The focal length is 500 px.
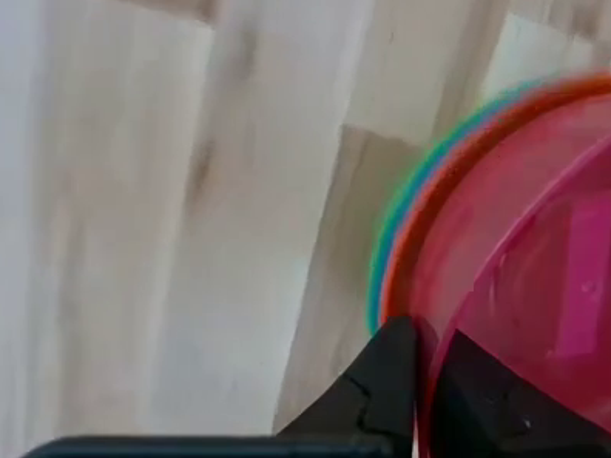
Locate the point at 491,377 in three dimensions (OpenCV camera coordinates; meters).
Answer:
(0.028, 0.022, 0.070)

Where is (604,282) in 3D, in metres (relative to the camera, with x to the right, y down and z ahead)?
(0.088, 0.016, 0.135)

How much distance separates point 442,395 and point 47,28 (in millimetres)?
153

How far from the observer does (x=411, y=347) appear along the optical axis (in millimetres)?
84

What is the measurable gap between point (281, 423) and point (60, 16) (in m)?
0.154

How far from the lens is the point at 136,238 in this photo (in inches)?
6.86

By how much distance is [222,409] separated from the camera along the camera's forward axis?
0.624ft

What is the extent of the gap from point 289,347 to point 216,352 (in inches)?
1.02

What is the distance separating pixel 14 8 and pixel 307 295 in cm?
12.3

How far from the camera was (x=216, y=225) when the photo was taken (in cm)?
17.5

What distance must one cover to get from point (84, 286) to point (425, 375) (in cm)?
13.2

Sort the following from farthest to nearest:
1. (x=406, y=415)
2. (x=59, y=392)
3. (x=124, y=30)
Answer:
(x=59, y=392), (x=124, y=30), (x=406, y=415)

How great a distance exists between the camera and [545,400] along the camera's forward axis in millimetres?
63

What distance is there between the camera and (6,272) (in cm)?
17.3

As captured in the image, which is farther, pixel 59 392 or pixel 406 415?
pixel 59 392

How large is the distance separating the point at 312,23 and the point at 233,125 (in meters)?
0.041

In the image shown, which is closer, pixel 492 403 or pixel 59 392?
pixel 492 403

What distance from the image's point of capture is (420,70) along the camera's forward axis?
171 millimetres

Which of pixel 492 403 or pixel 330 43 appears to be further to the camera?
pixel 330 43

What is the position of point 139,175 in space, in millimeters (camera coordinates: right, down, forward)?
(-52, -17, 170)

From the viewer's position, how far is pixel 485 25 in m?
0.169

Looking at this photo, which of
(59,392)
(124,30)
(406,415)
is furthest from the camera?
(59,392)

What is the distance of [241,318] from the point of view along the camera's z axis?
183 mm
